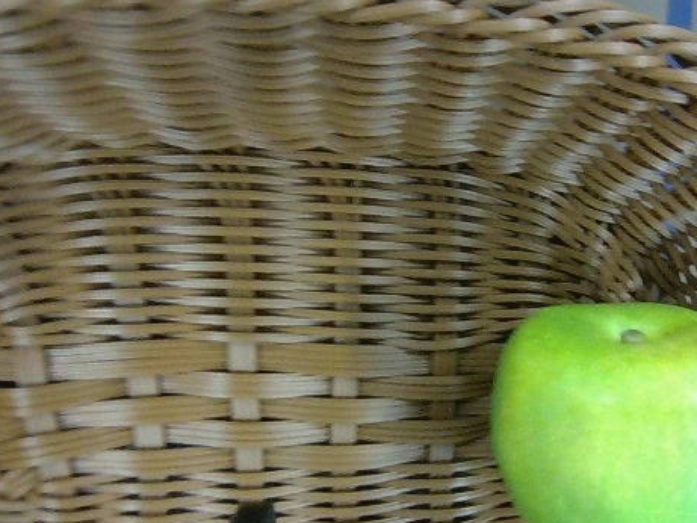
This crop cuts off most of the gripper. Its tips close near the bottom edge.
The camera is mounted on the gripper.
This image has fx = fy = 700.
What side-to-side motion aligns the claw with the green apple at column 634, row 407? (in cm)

Right 4.0 centimetres

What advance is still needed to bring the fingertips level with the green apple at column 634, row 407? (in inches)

About 0.9 inches

